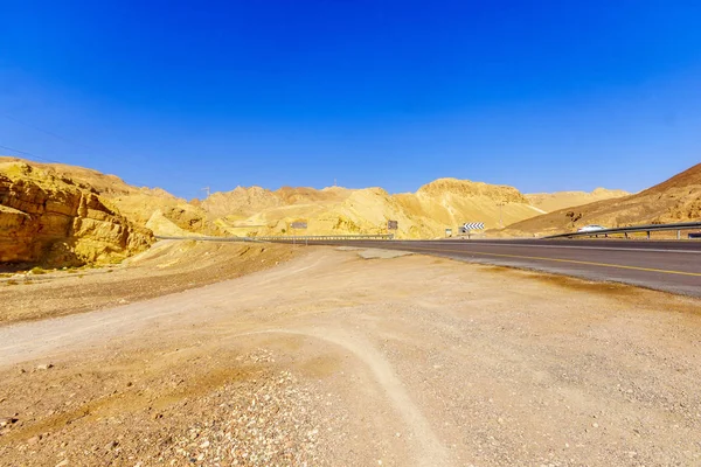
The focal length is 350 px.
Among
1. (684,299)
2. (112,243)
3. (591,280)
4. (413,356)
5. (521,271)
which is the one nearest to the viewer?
(413,356)

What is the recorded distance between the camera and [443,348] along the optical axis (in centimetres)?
545

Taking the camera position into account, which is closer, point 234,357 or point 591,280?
point 234,357

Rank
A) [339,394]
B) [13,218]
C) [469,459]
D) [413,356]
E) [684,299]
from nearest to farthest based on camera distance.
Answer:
[469,459], [339,394], [413,356], [684,299], [13,218]

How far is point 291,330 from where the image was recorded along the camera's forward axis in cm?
705

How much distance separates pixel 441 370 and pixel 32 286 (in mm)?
25377

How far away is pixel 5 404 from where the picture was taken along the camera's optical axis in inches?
181

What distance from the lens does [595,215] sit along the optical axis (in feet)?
231

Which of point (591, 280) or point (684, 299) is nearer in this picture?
point (684, 299)

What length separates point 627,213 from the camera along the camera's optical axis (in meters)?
61.6

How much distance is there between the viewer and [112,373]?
5535 mm

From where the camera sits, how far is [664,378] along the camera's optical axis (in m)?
3.98

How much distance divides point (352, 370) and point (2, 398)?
4.82 metres

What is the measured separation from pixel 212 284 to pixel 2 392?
42.1 ft

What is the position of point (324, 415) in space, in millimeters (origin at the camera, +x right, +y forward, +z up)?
(-285, 3770, -1969)

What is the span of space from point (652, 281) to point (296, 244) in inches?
1283

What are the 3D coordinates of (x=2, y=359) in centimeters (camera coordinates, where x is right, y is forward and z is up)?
(-689, 689, -249)

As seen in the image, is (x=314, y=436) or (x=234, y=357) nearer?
(x=314, y=436)

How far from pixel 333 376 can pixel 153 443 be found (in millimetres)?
2162

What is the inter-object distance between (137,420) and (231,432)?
1253 mm

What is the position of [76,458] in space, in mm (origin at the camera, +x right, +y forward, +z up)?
(-2578, 3273, -2117)

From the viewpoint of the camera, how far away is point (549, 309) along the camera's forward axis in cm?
700

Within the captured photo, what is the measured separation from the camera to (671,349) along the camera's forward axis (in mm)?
4699
